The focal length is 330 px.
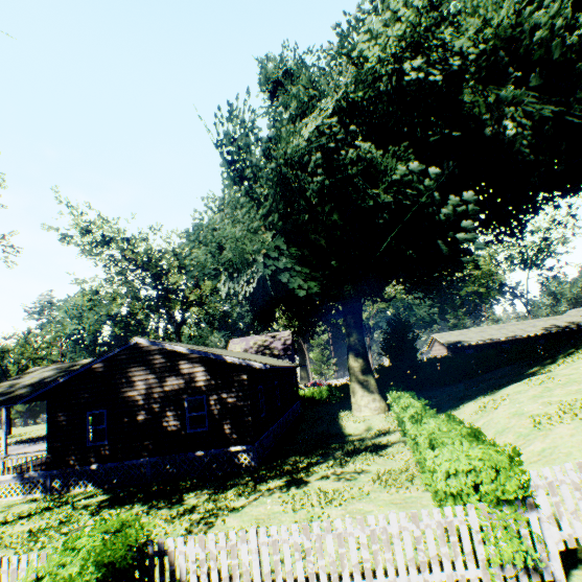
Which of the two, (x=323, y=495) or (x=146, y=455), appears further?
(x=146, y=455)

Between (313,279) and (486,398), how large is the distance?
1197cm

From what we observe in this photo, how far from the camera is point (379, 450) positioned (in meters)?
14.9

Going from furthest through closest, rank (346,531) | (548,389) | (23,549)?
(548,389) → (23,549) → (346,531)

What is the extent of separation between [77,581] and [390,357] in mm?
36917

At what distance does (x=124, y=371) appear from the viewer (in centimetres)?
1679

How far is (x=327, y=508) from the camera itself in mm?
9668

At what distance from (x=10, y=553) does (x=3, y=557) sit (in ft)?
17.3

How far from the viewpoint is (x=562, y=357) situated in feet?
63.2

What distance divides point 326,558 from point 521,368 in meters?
23.3

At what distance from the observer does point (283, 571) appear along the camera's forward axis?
6910 millimetres

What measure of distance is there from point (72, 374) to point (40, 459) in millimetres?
9096

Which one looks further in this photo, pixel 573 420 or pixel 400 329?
pixel 400 329

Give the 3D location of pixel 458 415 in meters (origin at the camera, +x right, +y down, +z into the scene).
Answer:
(9.19, 6.83, 17.83)

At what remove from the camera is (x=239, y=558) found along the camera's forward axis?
25.2 feet

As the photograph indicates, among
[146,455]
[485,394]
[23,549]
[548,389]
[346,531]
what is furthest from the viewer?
[485,394]

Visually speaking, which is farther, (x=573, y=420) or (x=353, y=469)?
(x=353, y=469)

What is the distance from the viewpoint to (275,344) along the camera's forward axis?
57578 mm

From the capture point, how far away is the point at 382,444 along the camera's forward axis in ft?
52.3

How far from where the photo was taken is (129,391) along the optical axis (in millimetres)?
16546

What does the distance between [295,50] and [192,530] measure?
2648cm

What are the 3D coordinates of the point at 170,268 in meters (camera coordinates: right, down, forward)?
(-13.99, -2.64, 39.79)

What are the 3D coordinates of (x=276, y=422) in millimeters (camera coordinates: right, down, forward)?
(-881, 8335, 20929)
